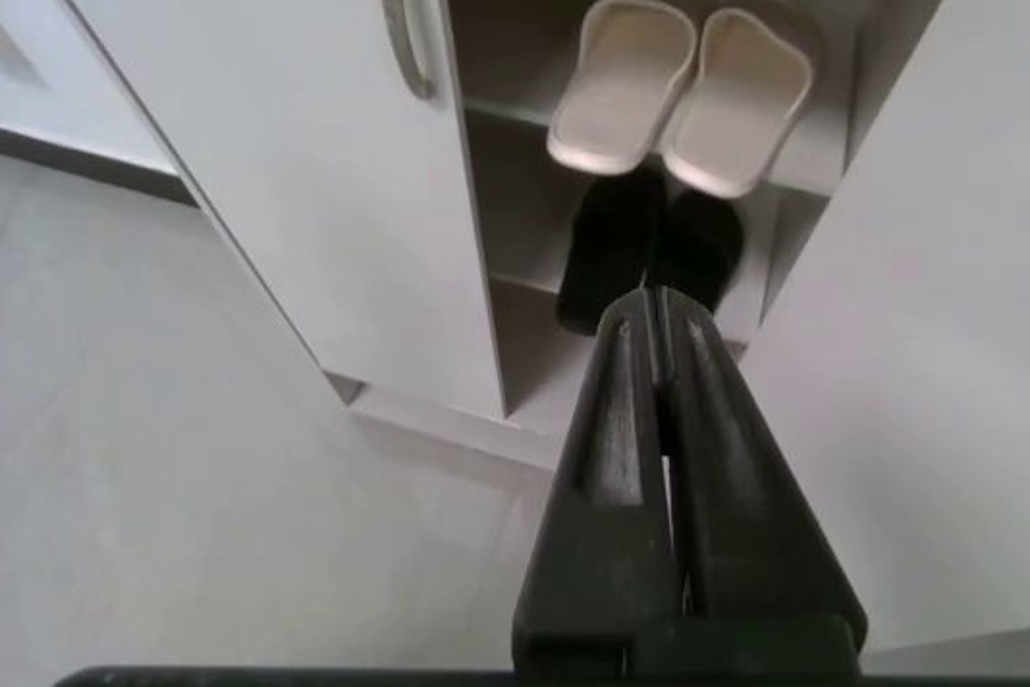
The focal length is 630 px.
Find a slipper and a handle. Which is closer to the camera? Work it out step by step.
Slipper: at (616, 228), depth ≈ 67.9 cm
Handle: at (406, 45), depth ≈ 40.8 cm
Comparison: 40.8 < 67.9
Answer: handle
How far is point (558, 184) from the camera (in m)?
0.73
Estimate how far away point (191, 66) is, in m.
0.49
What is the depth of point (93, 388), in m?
0.96
